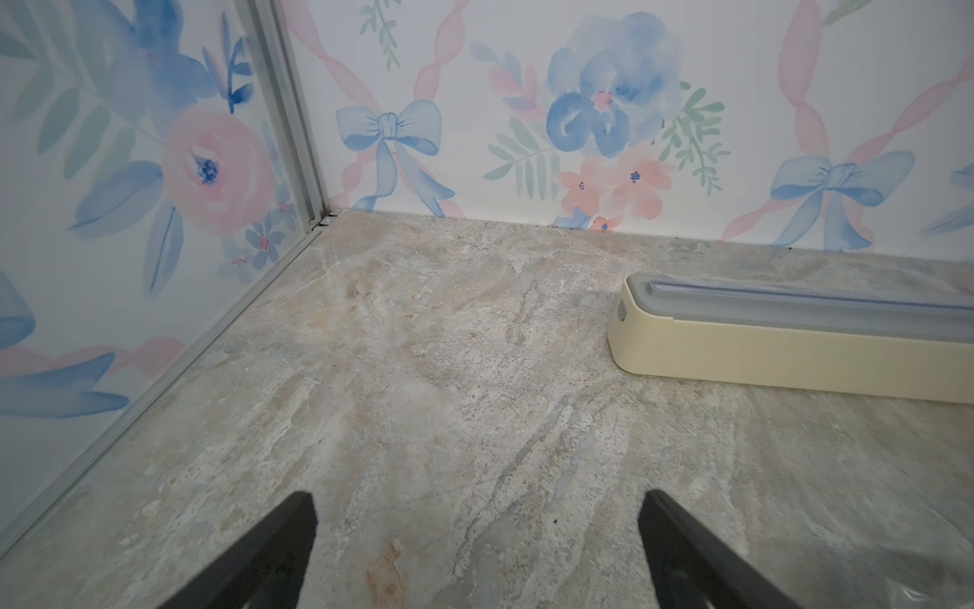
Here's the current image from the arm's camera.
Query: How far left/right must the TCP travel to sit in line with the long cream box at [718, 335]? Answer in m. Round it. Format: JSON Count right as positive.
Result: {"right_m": 0.17}
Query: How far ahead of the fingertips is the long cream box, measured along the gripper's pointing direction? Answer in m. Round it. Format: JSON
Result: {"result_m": 0.15}
